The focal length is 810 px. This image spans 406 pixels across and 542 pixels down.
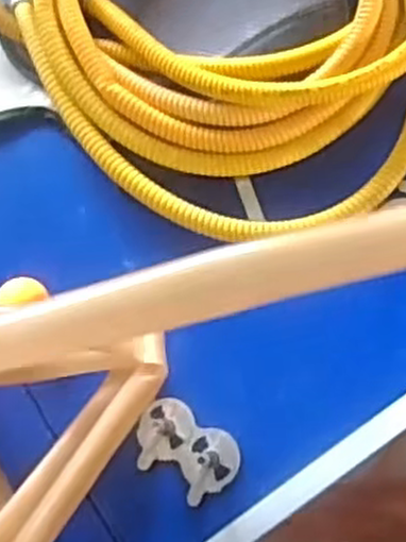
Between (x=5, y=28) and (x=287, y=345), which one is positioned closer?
(x=287, y=345)

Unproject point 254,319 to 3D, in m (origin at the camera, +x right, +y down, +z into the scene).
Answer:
(0.040, 0.036, 0.616)

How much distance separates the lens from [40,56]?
25.70 inches

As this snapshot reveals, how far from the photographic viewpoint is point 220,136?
63.0 centimetres

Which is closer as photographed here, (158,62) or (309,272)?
(309,272)

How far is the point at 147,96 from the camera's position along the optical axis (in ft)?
2.075

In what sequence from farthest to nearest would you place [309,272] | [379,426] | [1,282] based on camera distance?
1. [1,282]
2. [379,426]
3. [309,272]

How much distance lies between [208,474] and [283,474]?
5.5cm

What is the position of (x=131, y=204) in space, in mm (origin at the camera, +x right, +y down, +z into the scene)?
(-59, -55, 669)

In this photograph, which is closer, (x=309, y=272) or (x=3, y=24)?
(x=309, y=272)

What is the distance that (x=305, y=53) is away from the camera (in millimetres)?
615

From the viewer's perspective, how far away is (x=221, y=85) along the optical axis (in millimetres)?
613

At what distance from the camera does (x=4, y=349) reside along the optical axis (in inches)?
12.23

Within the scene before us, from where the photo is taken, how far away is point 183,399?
2.013 ft

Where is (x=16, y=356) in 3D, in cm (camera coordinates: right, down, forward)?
(-7.0, 3.2, 31.3)

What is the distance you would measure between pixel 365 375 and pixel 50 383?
242 mm

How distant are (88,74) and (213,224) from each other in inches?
6.05

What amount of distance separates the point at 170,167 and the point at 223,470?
23.4 centimetres

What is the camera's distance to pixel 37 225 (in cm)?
67.2

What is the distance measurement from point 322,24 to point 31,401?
370 mm

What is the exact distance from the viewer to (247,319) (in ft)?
2.016

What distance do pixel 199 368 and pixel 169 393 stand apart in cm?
2.9

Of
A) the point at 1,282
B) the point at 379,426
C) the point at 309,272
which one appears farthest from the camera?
the point at 1,282
